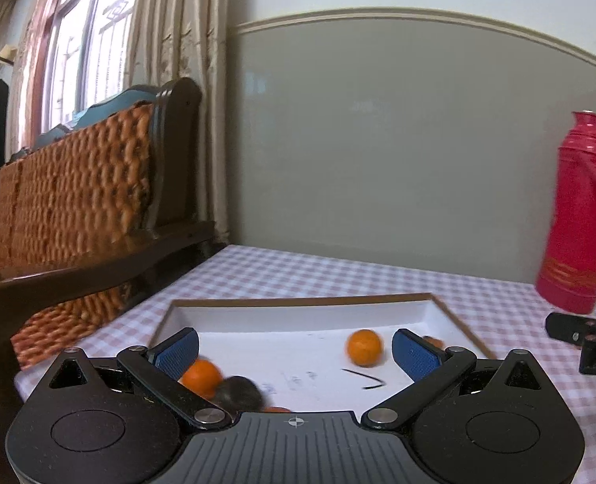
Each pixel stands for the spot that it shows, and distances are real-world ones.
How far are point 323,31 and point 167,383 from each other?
69.1 centimetres

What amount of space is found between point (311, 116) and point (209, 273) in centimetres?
38.7

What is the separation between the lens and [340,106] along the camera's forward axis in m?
0.57

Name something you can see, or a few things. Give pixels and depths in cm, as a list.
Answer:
- dark fruit (239, 392): 21.2 cm
- orange (364, 347): 28.0 cm
- woven mat (80, 192): 60.6 cm

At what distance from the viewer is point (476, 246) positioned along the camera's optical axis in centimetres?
53.9

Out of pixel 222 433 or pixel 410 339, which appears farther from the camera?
pixel 410 339

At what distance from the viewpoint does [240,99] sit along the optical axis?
63.7 cm

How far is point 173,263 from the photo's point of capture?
56.0cm

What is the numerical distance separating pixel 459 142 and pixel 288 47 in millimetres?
422

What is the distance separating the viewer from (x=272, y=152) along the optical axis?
0.65 meters

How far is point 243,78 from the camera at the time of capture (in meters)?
0.62

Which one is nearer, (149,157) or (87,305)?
(149,157)

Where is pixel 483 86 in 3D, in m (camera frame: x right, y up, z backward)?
(0.373, 0.322, -0.449)

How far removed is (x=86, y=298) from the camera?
59.1 centimetres

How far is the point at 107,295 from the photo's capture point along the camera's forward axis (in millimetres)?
554

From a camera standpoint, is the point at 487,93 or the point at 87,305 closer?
the point at 487,93

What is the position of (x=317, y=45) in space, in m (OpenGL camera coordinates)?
(0.043, 0.434, -0.544)

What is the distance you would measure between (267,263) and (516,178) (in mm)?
547
